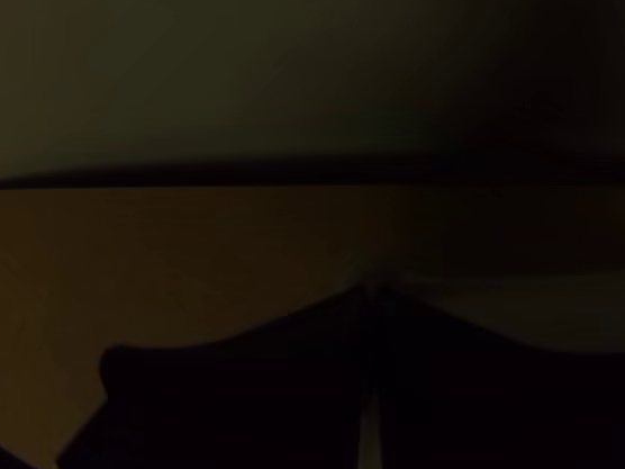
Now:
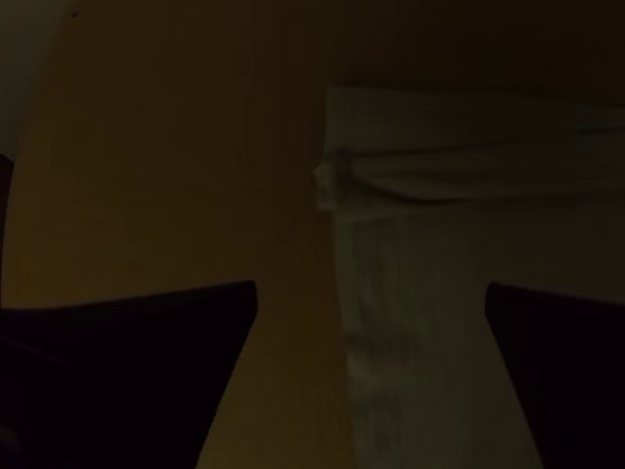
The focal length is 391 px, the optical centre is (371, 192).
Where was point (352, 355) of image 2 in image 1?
out of view
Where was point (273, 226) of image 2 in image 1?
out of view
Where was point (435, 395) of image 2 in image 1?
out of view
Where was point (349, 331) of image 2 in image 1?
out of view
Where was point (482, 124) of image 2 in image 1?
out of view
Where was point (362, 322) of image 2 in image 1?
out of view
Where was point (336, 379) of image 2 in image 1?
out of view
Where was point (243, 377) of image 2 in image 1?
out of view
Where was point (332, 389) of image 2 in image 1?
out of view
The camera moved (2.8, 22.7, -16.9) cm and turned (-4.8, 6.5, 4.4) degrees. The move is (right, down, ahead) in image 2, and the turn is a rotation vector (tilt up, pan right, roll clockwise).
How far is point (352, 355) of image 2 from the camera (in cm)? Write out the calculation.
Same point in image 1: out of view, so can't triangulate
Depth ≈ 22.6 cm
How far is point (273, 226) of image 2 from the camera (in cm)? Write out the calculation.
Same point in image 1: out of view, so can't triangulate
Depth ≈ 25.1 cm
